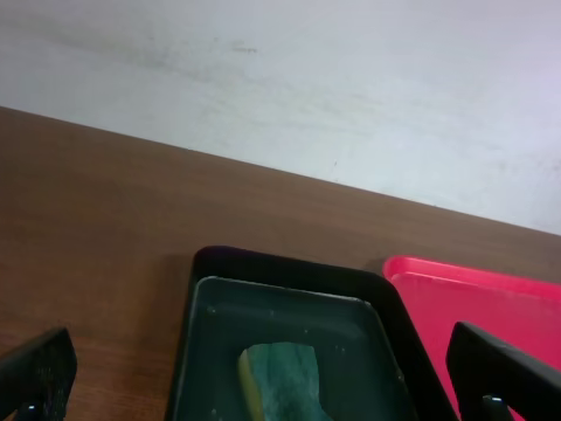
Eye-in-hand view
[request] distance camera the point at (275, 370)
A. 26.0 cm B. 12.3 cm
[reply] A. 26.0 cm
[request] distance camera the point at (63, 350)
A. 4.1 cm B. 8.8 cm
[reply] B. 8.8 cm
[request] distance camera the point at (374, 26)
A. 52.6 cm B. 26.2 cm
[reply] A. 52.6 cm
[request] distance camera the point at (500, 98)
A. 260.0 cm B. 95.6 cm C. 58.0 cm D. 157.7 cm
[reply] C. 58.0 cm
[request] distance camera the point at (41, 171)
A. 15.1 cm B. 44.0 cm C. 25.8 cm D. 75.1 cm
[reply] B. 44.0 cm
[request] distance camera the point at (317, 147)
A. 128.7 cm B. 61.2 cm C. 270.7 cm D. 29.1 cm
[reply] B. 61.2 cm
